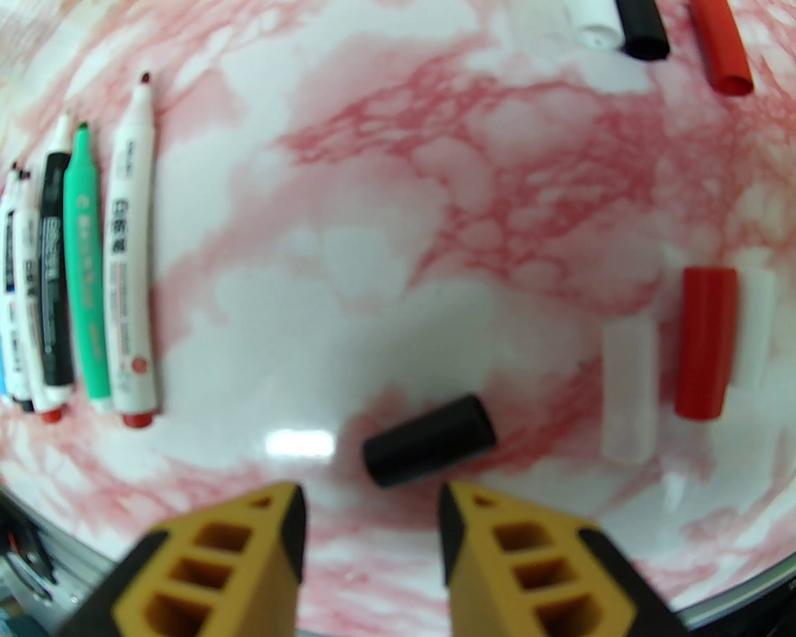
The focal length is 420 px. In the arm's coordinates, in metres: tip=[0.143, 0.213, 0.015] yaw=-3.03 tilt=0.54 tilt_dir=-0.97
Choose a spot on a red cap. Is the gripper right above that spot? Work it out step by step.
Red cap: pixel (707, 343)
Going straight down, the gripper lands at: (390, 494)
Gap right in the picture ≈ 0.080 m
Gap up in the picture ≈ 0.037 m
Picture right, in the arm's axes = (cos(yaw), sin(yaw)) = (cos(-3.03), sin(-3.03)) = (-0.994, -0.111)
Picture up, in the arm's axes = (-sin(yaw), cos(yaw)) = (0.111, -0.994)
Move = gap right × picture right + gap up × picture up = 0.080 × (-0.994, -0.111) + 0.037 × (0.111, -0.994) = (-0.075, -0.046) m
Goal = tip + move = (0.143, 0.213) + (-0.075, -0.046) = (0.068, 0.167) m
Distance to move = √((-0.075)² + (-0.046)²) = 0.088 m
Lined up (within 0.02 m)? 0.088 ≥ 0.02, so no
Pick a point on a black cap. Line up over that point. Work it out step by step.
Black cap: pixel (428, 441)
Going straight down, the gripper lands at: (390, 494)
Gap right in the picture ≈ 0.010 m
Gap up in the picture ≈ 0.015 m
Picture right, in the arm's axes = (cos(yaw), sin(yaw)) = (cos(-3.03), sin(-3.03)) = (-0.994, -0.111)
Picture up, in the arm's axes = (-sin(yaw), cos(yaw)) = (0.111, -0.994)
Move = gap right × picture right + gap up × picture up = 0.010 × (-0.994, -0.111) + 0.015 × (0.111, -0.994) = (-0.008, -0.016) m
Goal = tip + move = (0.143, 0.213) + (-0.008, -0.016) = (0.135, 0.197) m
Distance to move = √((-0.008)² + (-0.016)²) = 0.018 m
Lined up before the move (within 0.02 m)? 0.018 < 0.02, so yes
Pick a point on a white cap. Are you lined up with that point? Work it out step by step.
White cap: pixel (630, 389)
Going straight down, the gripper lands at: (390, 494)
Gap right in the picture ≈ 0.062 m
Gap up in the picture ≈ 0.025 m
Picture right, in the arm's axes = (cos(yaw), sin(yaw)) = (cos(-3.03), sin(-3.03)) = (-0.994, -0.111)
Picture up, in the arm's axes = (-sin(yaw), cos(yaw)) = (0.111, -0.994)
Move = gap right × picture right + gap up × picture up = 0.062 × (-0.994, -0.111) + 0.025 × (0.111, -0.994) = (-0.059, -0.032) m
Goal = tip + move = (0.143, 0.213) + (-0.059, -0.032) = (0.084, 0.181) m
Distance to move = √((-0.059)² + (-0.032)²) = 0.067 m
Lined up (within 0.02 m)? 0.067 ≥ 0.02, so no
